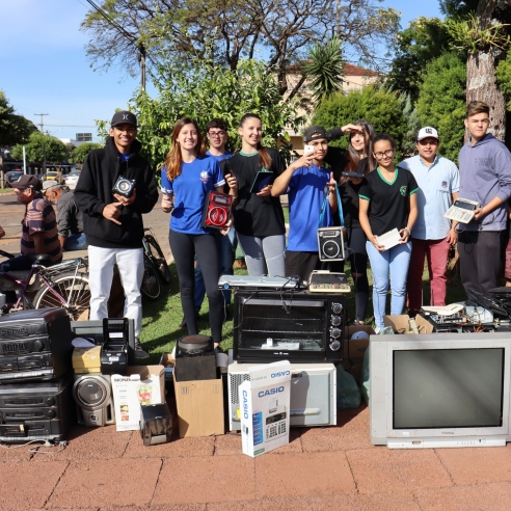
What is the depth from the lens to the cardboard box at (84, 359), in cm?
406.6
